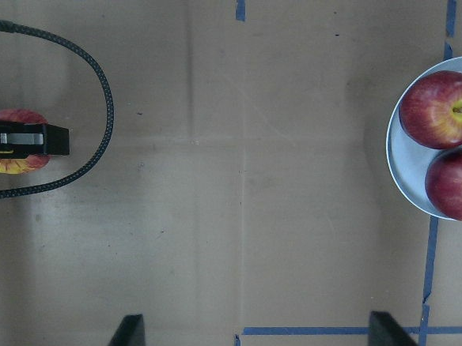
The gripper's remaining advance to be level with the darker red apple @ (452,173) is 9.1 inches.
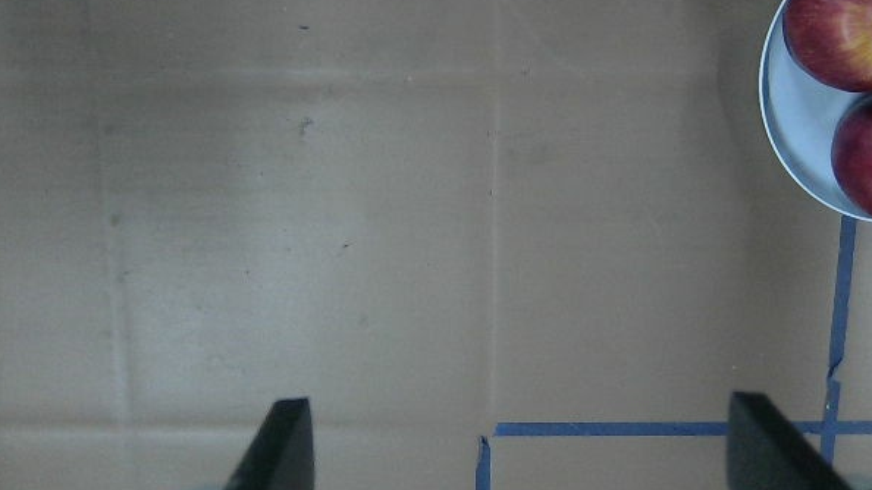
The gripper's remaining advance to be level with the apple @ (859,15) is 8.3 inches.
